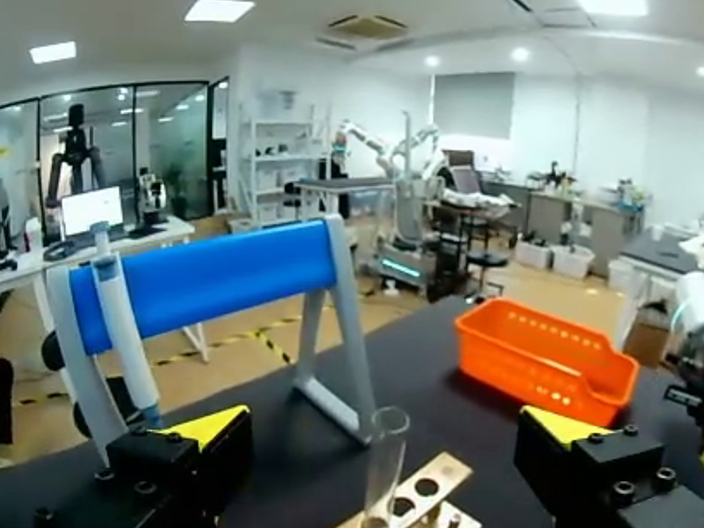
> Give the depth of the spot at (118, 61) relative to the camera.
Roughly 387 centimeters.
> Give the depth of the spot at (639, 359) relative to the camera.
Roughly 173 centimeters.
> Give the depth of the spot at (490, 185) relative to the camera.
Roughly 504 centimeters.
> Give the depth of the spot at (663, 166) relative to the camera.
Roughly 330 centimeters.
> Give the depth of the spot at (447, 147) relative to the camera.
Roughly 601 centimeters.
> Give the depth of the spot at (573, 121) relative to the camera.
Roughly 421 centimeters.
